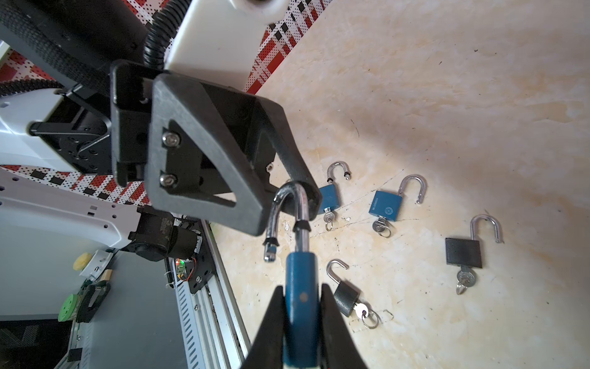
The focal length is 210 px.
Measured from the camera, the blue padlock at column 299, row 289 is 76 mm away.
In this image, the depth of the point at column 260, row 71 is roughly 688 mm.
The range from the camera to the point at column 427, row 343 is 230 mm.
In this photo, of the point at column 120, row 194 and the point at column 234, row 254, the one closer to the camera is the point at column 234, row 254.
